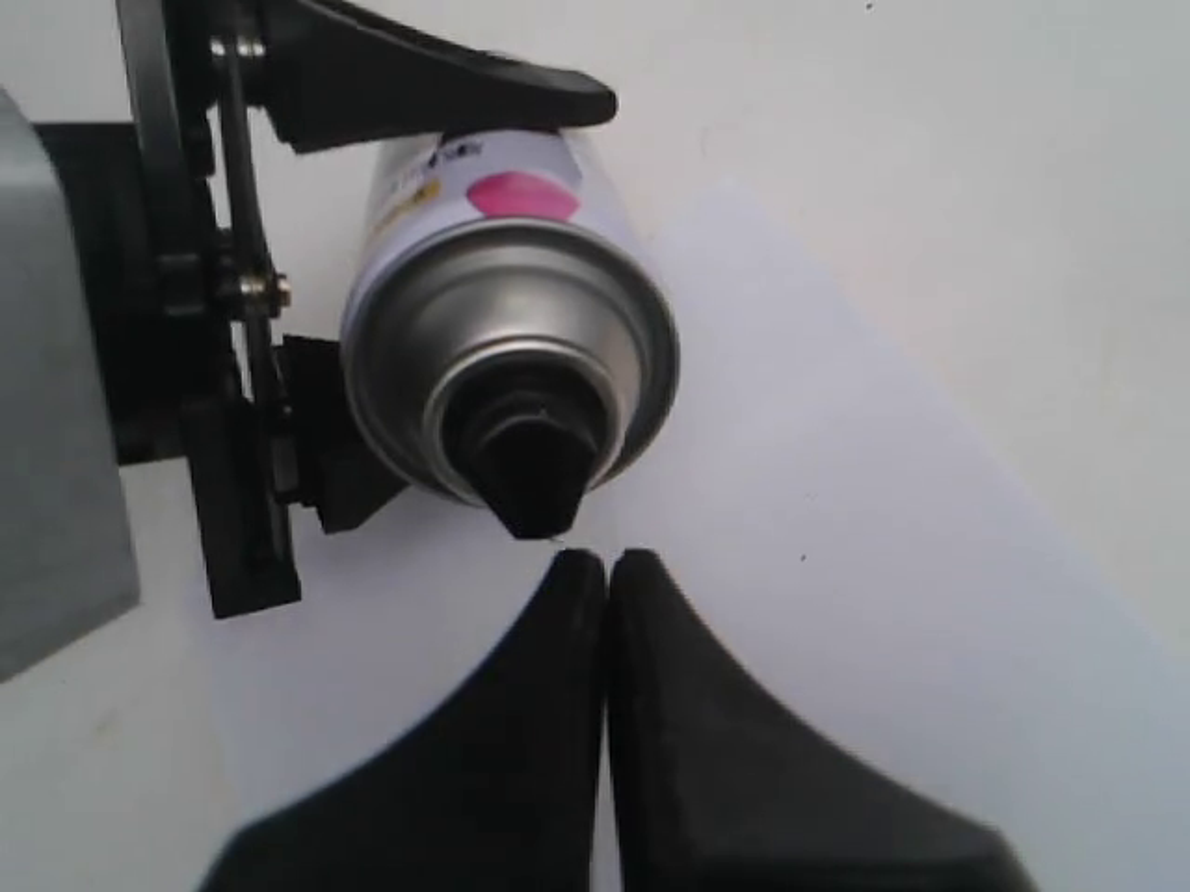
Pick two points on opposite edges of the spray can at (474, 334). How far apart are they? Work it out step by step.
True span: about 5.6 cm
Edges: (343, 334), (675, 334)
Span in pixels = 675 - 343 = 332 px
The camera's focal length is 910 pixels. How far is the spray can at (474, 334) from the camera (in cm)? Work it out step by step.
Depth = focal length * true span / span in pixels = 910 * 5.6 / 332 = 15.3 cm
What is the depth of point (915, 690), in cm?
20.6
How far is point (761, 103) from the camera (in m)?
0.297
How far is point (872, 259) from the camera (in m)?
0.258
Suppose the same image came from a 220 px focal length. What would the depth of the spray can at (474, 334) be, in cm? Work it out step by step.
Depth = focal length * true span / span in pixels = 220 * 5.6 / 332 = 3.7 cm
